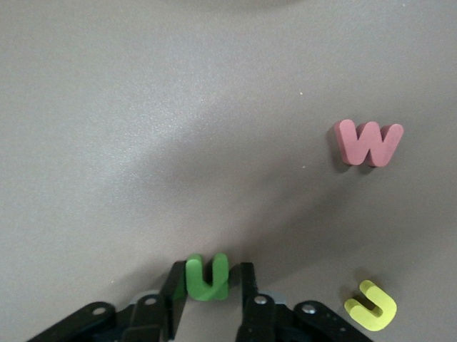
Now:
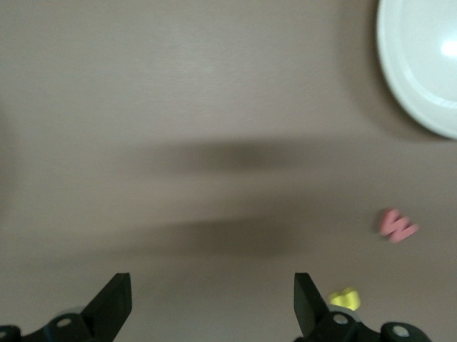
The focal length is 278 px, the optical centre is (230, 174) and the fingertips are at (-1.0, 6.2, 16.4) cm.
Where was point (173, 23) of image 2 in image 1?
out of view
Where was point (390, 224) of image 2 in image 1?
[353, 145]
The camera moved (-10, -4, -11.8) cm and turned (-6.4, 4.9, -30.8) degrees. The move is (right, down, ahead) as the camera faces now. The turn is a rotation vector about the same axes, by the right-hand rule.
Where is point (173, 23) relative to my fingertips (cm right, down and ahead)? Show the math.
Match in image 1: out of view, so can't triangulate
Depth ≈ 22.6 cm
Right of the camera = (x - centre x) · depth / focal length = (173 - 230) · 22.6 / 278 = -4.6 cm
Down from the camera = (y - centre y) · depth / focal length = (23 - 174) · 22.6 / 278 = -12.3 cm
From the fingertips = (right, down, depth) - fingertips = (-4.6, -12.3, 22.6) - (-1.0, 6.2, 16.4) = (-3.6, -18.5, 6.2) cm
If I closed now, would that point be between the fingertips? no
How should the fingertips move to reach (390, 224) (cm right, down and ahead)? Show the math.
Match in image 1: (353, 145)
Lens distortion: small
Corrected for the turn = (353, 145) rotated by (6.4, -4.9, 30.8) degrees = (333, 176)
Shift in x = 333 - 390 = -57 px
Pixels from centre = 333 - 230 = 103 px
Depth = (focal length · move right - pixels from centre · move ahead) / shift = (278 · (-10) - 103 · (-11.8)) / (-57) = (-2780 - (-1215.4)) / (-57) = -1564.6 / (-57) = 27.4 cm
Right of the camera ≈ 16.0 cm
Down from the camera ≈ 5.0 cm
From the fingertips = (right, down, depth) - fingertips = (16.0, 5.0, 27.4) - (-1.0, 6.2, 16.4) = (17.0, -1.2, 11.0) cm
If I closed now, would that point be between the fingertips? no
